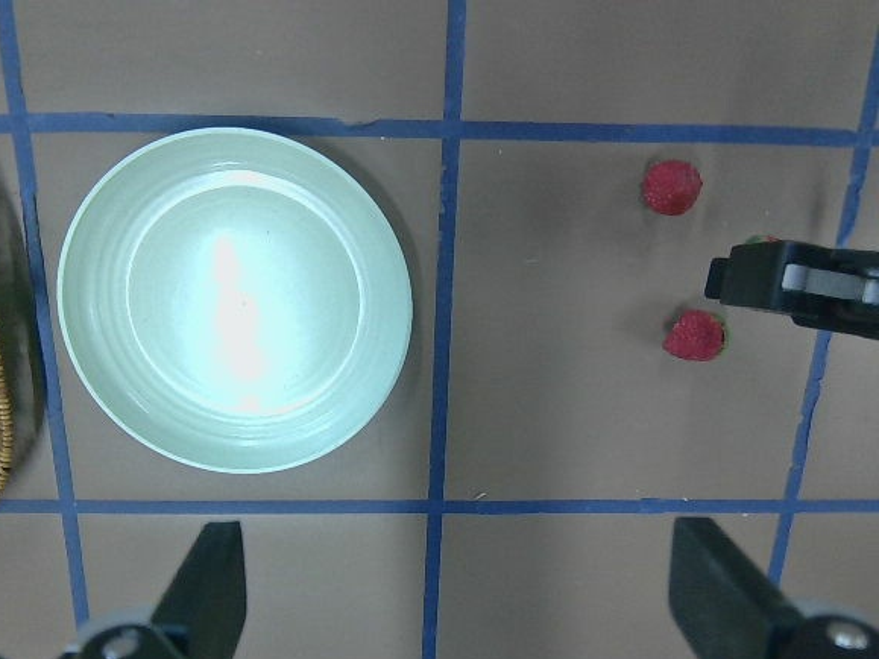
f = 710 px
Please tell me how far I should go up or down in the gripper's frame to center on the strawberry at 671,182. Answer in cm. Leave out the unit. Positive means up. 8.7
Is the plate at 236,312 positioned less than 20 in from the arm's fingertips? Yep
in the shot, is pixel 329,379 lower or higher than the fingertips Higher
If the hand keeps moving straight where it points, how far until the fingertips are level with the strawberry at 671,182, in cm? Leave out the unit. 24.9
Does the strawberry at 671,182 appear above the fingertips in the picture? Yep
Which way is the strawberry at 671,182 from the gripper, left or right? right
